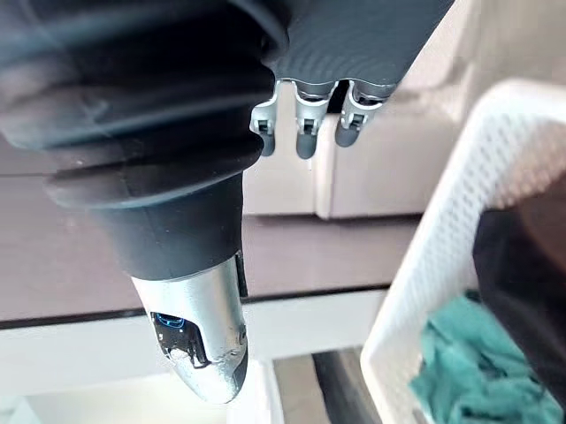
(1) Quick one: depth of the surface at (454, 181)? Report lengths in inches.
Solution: Roughly 8.6 in.
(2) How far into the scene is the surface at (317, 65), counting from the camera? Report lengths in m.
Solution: Roughly 0.081 m.
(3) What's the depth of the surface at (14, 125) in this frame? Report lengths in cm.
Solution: Roughly 4.2 cm.
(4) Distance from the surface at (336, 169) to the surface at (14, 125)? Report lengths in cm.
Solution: Roughly 43.0 cm.
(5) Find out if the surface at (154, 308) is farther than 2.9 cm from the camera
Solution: Yes.
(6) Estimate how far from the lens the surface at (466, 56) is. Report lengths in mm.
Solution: Roughly 443 mm.
